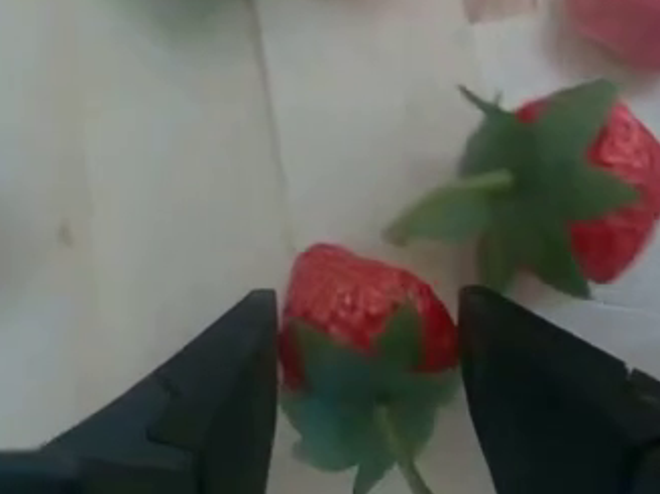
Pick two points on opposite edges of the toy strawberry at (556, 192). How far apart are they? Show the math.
Physical size ~ 3.3 cm
Endpoints: (468, 144), (647, 242)
Size in the image = sqrt((647 - 468)**2 + (242 - 144)**2) = 204 px
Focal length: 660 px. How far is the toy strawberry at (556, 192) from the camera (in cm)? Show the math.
Distance = focal length * physical size / size in the image = 660 * 3.3 / 204 = 10.7 cm
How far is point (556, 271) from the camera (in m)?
0.105
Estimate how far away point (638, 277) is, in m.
0.122
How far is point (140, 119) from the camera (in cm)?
14.5
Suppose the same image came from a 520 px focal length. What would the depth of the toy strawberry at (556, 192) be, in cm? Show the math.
Distance = focal length * physical size / size in the image = 520 * 3.3 / 204 = 8.4 cm
